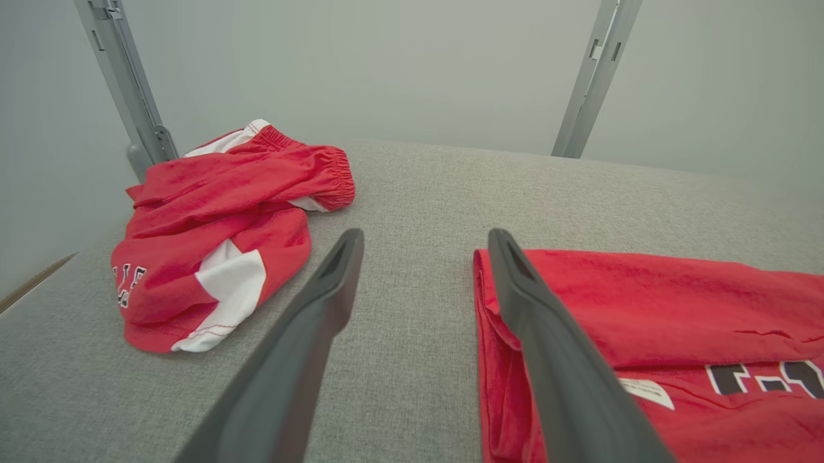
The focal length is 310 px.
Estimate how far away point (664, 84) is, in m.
0.645
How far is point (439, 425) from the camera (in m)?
0.162
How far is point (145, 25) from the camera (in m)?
0.640
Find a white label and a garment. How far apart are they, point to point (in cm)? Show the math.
White label: pixel (642, 388), depth ≈ 15.1 cm
Garment: pixel (213, 249), depth ≈ 21.2 cm
Difference in the image plane ≈ 25.8 cm
Depth difference = 21.2 - 15.1 = 6.1 cm
Total distance = √(difference in the image plane² + depth difference²) = √(25.8² + 6.1²) = 26.5 cm
